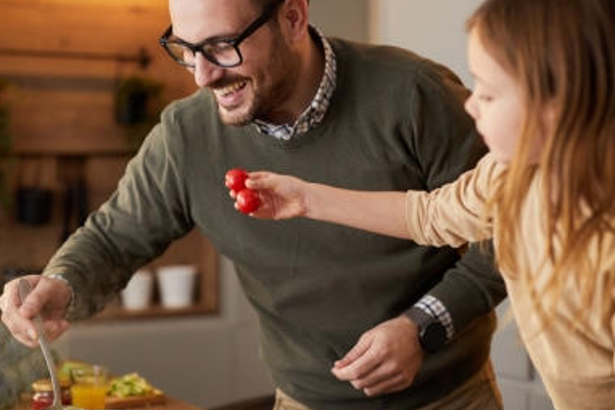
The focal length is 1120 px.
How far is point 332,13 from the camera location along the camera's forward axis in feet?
15.8

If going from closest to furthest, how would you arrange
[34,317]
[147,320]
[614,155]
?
[614,155] → [34,317] → [147,320]

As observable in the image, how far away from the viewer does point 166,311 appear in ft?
15.3

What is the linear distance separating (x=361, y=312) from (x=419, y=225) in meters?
0.60

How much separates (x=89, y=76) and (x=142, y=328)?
3.76 feet

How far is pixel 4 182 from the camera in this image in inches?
182

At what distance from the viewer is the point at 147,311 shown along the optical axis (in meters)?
4.65

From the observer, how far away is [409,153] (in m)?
2.13

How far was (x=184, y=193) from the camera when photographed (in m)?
2.28

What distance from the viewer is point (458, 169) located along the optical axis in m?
2.10

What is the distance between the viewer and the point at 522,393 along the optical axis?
3.68m

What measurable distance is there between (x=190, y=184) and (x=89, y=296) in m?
0.34

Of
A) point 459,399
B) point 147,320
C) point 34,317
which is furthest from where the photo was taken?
point 147,320

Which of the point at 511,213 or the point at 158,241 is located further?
the point at 158,241

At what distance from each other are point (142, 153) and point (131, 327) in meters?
2.26

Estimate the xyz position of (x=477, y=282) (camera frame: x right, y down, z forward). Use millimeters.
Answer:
(300, 137, 1975)

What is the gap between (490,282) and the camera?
198 centimetres

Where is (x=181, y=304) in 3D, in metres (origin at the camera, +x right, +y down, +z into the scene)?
(-0.54, 0.43, 4.77)

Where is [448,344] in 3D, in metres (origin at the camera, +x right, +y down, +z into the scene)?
(0.27, 0.27, 2.11)

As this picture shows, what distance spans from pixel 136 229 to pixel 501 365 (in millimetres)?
1866

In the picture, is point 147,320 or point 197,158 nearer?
point 197,158

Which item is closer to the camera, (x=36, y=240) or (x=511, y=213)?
(x=511, y=213)

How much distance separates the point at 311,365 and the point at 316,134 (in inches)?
17.8
